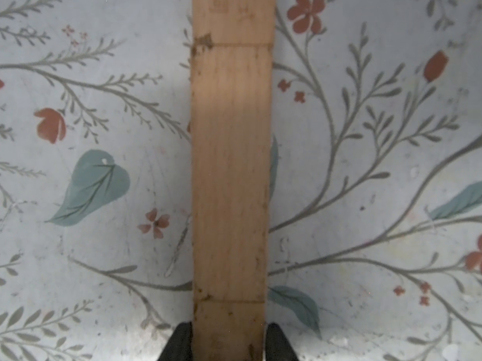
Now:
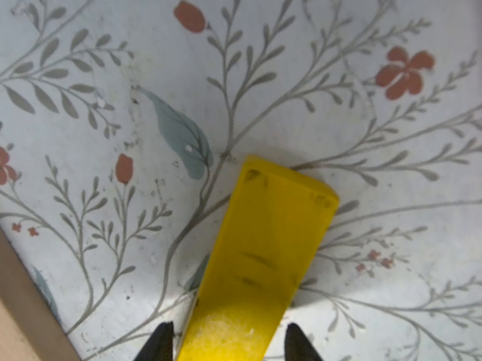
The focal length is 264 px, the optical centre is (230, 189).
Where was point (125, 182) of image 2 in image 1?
[429, 80]
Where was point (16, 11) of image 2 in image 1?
out of view
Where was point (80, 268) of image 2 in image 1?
[328, 157]
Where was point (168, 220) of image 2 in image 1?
[450, 134]
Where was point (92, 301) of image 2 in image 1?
[319, 198]
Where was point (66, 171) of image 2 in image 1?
[375, 45]
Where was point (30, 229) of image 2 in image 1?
[298, 93]
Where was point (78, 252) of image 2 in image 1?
[337, 137]
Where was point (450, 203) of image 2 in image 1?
out of view
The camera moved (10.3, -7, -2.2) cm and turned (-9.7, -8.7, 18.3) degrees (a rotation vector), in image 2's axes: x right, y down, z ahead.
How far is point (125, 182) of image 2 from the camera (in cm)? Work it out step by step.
Same point in image 1: (429, 80)
Lens distortion: small, but non-square pixels can throw off triangulation
Depth ~ 9.5 cm
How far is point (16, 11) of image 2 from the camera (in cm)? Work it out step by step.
Same point in image 1: out of view, so can't triangulate
Depth ~ 8.1 cm
